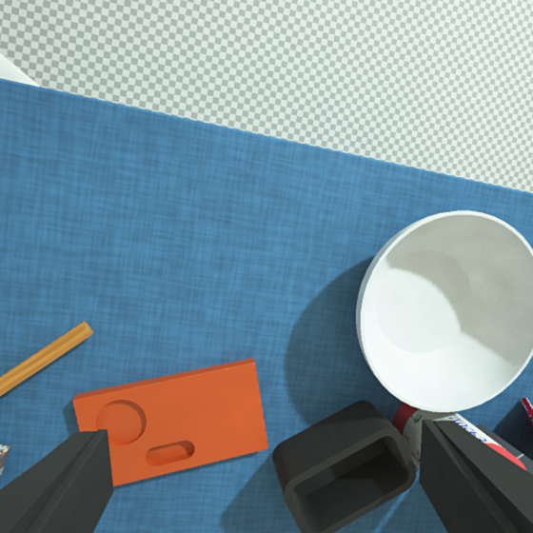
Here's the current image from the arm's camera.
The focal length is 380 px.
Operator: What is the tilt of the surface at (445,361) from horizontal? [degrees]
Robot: 39 degrees
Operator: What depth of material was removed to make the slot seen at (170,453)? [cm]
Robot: 0.6 cm
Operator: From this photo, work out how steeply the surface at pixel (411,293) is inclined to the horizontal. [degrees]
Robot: 0 degrees
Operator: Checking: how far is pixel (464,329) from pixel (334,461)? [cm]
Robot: 13.6 cm
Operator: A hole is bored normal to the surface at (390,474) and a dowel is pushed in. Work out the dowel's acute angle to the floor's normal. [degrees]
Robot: 90 degrees
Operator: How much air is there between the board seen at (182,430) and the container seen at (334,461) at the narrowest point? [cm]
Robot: 0.8 cm
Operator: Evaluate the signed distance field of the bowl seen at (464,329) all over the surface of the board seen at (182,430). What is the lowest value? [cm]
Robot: 7.0 cm
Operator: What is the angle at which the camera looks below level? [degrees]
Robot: 78 degrees
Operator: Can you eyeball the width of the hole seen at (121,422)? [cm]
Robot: 3.1 cm
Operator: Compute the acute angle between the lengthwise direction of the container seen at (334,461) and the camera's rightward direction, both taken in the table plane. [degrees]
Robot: 25 degrees
